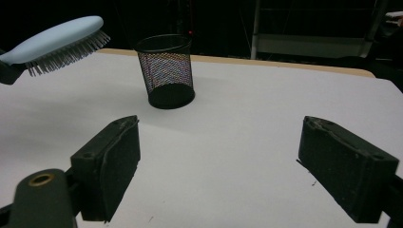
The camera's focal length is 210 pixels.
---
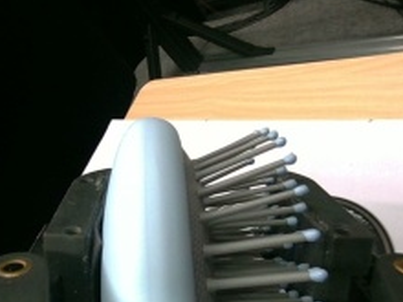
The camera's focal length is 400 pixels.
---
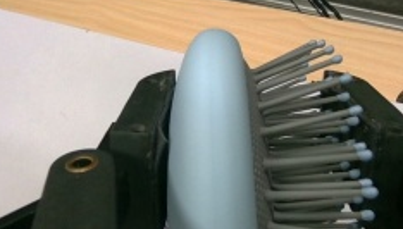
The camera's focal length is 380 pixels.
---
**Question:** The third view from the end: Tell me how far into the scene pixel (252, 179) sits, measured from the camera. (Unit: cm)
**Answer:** About 22.0 cm

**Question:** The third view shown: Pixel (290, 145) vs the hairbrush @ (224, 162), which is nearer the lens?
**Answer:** The hairbrush @ (224, 162)

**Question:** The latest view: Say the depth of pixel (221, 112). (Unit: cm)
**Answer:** About 7.5 cm

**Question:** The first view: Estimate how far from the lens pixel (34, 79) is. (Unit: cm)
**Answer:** About 47.3 cm

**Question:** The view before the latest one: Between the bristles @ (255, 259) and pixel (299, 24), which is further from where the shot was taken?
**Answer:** Pixel (299, 24)

